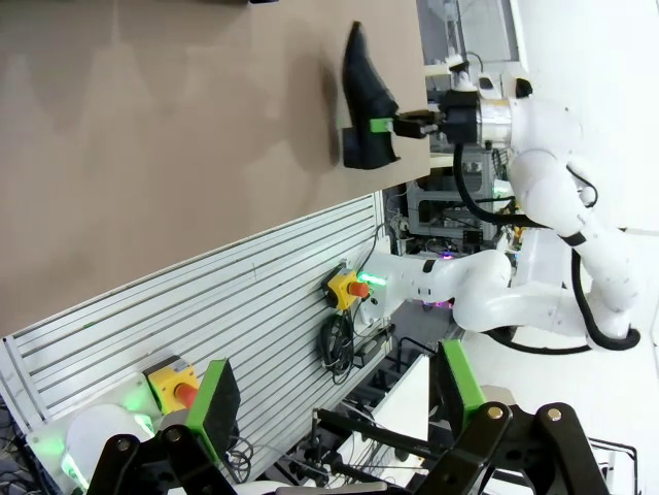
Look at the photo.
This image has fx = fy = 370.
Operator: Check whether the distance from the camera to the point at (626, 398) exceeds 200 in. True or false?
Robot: false
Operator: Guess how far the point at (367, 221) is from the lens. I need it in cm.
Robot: 107.3 cm
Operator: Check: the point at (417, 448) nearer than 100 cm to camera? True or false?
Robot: true
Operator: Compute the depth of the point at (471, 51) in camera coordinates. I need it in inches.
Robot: 134.2 in
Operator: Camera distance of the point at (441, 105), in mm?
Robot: 559 mm
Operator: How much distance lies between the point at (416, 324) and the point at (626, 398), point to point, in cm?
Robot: 224.9 cm
